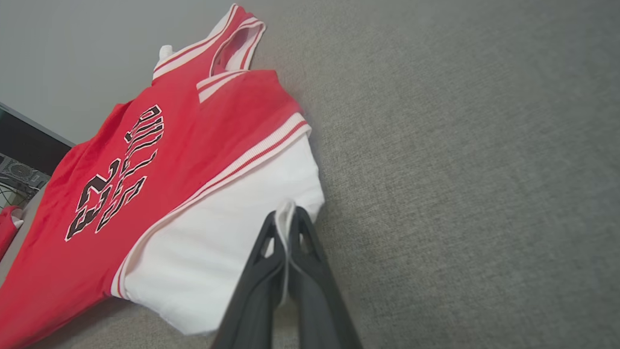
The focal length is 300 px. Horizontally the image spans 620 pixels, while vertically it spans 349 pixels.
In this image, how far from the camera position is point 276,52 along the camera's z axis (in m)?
0.268

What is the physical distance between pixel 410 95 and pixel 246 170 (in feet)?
0.335

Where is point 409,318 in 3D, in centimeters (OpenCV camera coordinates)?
(4.1, 5.9, 12.3)

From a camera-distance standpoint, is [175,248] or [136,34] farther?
[136,34]

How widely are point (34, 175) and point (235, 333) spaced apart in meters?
1.631

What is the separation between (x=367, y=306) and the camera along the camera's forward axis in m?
0.131

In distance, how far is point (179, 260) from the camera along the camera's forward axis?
0.521 feet

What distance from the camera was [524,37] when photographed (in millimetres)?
158

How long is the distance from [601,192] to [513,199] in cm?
2.8

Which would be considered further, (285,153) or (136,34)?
(136,34)

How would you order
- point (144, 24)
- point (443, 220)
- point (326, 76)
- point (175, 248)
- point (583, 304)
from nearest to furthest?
point (583, 304) < point (443, 220) < point (175, 248) < point (326, 76) < point (144, 24)

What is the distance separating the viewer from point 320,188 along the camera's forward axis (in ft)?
0.532

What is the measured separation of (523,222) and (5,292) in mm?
449

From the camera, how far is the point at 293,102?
0.656 feet

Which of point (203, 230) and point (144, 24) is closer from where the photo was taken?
point (203, 230)

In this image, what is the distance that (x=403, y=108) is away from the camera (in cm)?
16.9

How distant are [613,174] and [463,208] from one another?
5.1 cm

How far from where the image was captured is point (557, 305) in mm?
106

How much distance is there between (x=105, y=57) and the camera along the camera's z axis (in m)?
0.651

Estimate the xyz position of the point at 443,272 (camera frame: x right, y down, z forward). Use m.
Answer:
(0.055, 0.041, 0.125)

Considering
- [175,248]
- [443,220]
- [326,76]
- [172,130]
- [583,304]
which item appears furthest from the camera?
[172,130]

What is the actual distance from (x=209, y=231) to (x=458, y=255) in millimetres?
124

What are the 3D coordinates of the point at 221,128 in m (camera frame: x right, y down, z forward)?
(-0.061, -0.032, 0.201)
